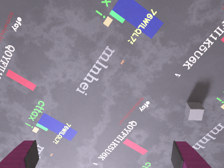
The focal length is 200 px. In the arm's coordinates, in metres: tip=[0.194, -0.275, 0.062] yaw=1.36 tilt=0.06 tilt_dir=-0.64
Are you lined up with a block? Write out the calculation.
Block: at (194, 111)
Spot straight below the gripper: (111, 59)
Gap right in the picture ≈ 0.107 m
Gap up in the picture ≈ -0.063 m
Picture right, in the arm's axes = (cos(yaw), sin(yaw)) = (cos(1.36), sin(1.36)) = (0.209, 0.978)
Picture up, in the arm's axes = (-sin(yaw), cos(yaw)) = (-0.978, 0.209)
Move = gap right * picture right + gap up * picture up = 0.107 * (0.209, 0.978) + (-0.063) * (-0.978, 0.209) = (0.084, 0.091) m
Target = tip + move = (0.194, -0.275) + (0.084, 0.091) = (0.278, -0.184) m
Length of the move = sqrt(0.084^2 + 0.091^2) = 0.124 m
Lined up (within 0.02 m)? 0.124 >= 0.02, so no
